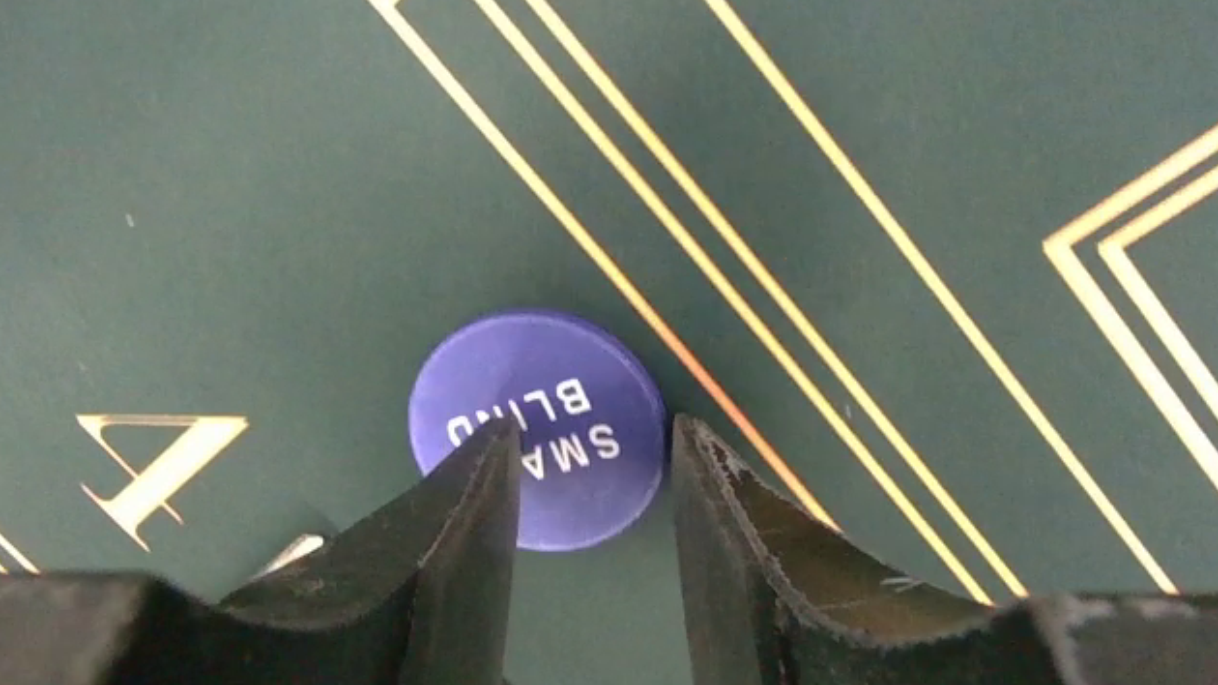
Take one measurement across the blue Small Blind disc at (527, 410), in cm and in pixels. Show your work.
Physical size ≈ 4.6 cm
Edges: (439, 344), (650, 504)
Apparent size = √((650 - 439)² + (504 - 344)²) = 265 px
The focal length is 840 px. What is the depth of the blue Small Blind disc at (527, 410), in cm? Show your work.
Depth = focal length · physical size / apparent size = 840 · 4.6 / 265 = 14.6 cm
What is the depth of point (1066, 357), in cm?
13.5
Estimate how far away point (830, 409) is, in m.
0.144
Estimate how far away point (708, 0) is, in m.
0.125
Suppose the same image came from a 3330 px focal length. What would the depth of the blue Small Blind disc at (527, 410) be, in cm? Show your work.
Depth = focal length · physical size / apparent size = 3330 · 4.6 / 265 = 57.8 cm
